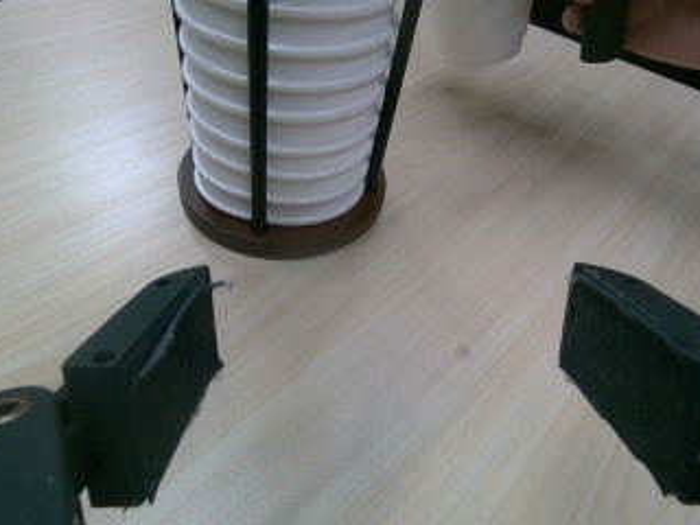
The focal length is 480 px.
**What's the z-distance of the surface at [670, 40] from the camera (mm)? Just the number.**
271

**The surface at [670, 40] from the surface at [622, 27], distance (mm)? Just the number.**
27

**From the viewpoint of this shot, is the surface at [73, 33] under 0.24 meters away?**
No

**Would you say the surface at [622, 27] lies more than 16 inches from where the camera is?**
No

